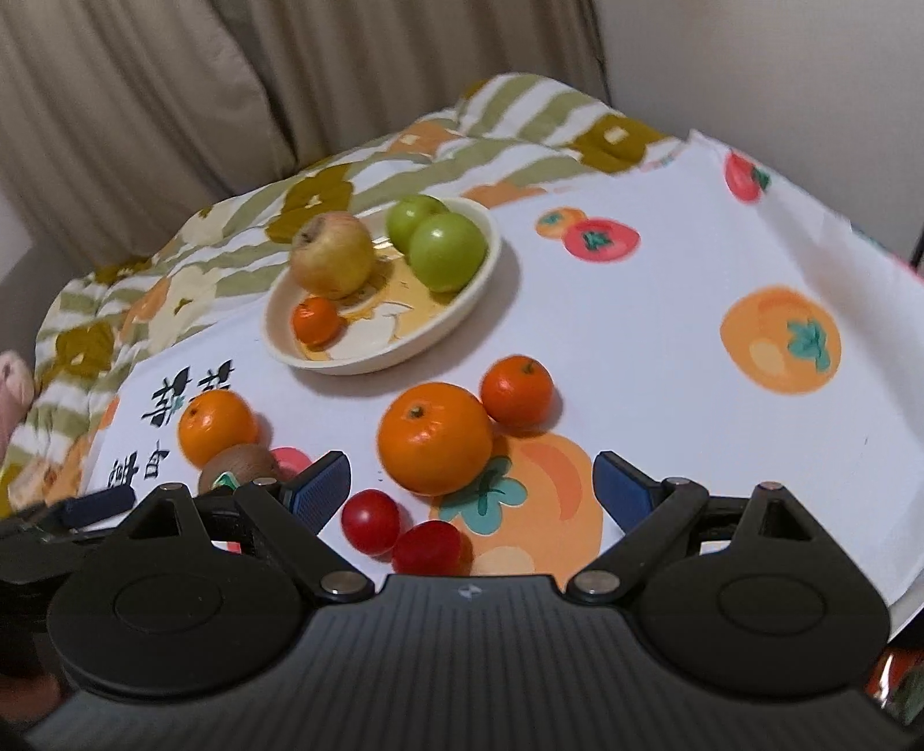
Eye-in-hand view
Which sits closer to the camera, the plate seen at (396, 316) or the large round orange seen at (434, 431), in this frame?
the large round orange

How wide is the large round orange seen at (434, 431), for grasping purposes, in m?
0.057 meters

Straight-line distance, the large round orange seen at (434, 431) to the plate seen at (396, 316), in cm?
14.0 centimeters

